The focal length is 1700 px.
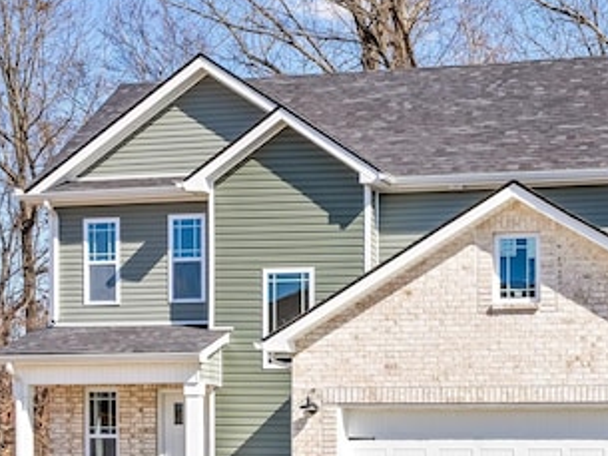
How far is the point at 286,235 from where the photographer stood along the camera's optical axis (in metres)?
29.1

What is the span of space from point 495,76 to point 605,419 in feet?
29.6

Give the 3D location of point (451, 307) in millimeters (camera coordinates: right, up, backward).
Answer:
(2177, -1176, -25076)

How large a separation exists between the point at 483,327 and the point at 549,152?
4573 mm

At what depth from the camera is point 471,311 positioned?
25.0 metres

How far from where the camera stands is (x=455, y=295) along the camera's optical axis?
25.0m

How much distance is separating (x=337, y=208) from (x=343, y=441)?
4.80m

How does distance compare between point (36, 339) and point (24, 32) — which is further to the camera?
point (24, 32)

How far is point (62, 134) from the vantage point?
140ft

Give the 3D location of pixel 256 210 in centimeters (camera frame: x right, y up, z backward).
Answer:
(-82, 31, -2926)

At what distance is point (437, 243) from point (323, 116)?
663 cm

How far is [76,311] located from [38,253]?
41.8ft

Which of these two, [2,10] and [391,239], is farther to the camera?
[2,10]

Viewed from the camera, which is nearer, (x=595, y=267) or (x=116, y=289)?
(x=595, y=267)

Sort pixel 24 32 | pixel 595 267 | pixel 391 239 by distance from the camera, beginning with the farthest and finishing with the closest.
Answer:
1. pixel 24 32
2. pixel 391 239
3. pixel 595 267

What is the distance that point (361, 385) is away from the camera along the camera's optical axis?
83.4ft

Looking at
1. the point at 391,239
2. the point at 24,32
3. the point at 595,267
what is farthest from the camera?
the point at 24,32

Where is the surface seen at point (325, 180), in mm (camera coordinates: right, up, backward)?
(372, 808, -28867)

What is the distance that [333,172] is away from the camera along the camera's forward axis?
2879 centimetres

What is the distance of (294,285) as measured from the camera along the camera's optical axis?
95.4 ft

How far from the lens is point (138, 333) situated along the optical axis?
29687 millimetres

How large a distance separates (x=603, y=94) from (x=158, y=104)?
7.86 meters

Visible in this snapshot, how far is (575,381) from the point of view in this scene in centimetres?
2426
